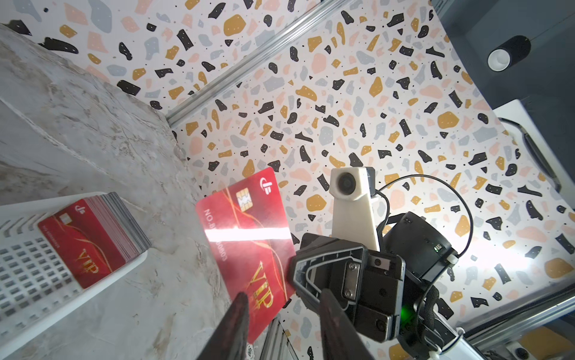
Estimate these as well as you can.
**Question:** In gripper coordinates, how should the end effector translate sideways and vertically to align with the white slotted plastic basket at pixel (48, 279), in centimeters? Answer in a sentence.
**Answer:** The alignment correction needed for the white slotted plastic basket at pixel (48, 279) in gripper coordinates is 24.4 centimeters to the left and 8.6 centimeters down.

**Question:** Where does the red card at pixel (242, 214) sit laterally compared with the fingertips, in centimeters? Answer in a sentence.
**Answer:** The lateral shift required before the jaws line up with the red card at pixel (242, 214) is 2.5 centimeters to the left.

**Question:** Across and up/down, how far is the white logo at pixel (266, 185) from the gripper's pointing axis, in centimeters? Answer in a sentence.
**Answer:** The alignment correction needed for the white logo at pixel (266, 185) in the tool frame is 1.1 centimeters to the left and 3.1 centimeters up.

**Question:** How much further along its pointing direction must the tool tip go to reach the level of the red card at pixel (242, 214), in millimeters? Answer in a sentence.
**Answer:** Ignoring sideways offset, the red card at pixel (242, 214) is ahead of the fingertips along the gripper's pointing direction by 37 millimeters.

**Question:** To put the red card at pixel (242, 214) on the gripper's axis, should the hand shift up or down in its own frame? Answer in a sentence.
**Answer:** In the gripper's frame, pointing straight at the red card at pixel (242, 214) requires the gripper to move up.

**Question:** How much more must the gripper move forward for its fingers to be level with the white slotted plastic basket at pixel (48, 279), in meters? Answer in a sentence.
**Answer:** The fingertips would draw level with the white slotted plastic basket at pixel (48, 279) after a forward move of 0.084 meters.

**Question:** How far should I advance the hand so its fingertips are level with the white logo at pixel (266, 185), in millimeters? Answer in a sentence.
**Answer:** In the pointing direction, the distance still to close between the jaws and the white logo at pixel (266, 185) is 52 millimeters.

